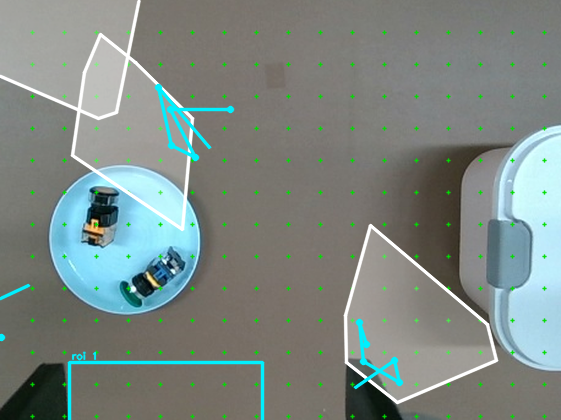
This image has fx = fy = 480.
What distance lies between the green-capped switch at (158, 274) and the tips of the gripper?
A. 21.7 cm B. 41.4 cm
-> B. 41.4 cm
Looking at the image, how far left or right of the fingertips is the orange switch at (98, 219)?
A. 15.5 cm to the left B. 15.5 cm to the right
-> A. 15.5 cm to the left
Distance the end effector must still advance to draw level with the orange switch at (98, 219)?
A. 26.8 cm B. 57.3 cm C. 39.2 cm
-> C. 39.2 cm
